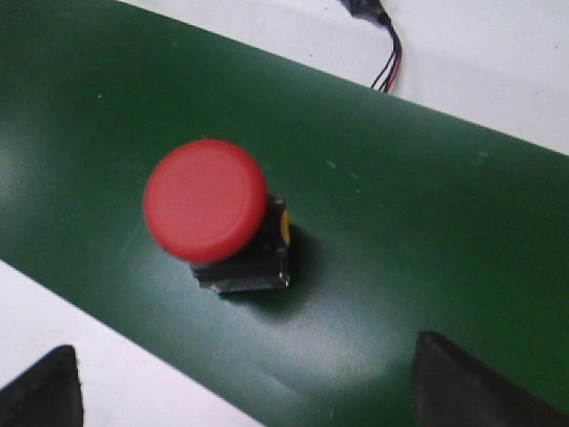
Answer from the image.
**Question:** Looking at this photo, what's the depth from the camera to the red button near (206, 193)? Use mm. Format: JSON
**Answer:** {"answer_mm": 152}

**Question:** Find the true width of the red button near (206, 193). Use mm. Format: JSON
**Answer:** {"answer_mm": 37}

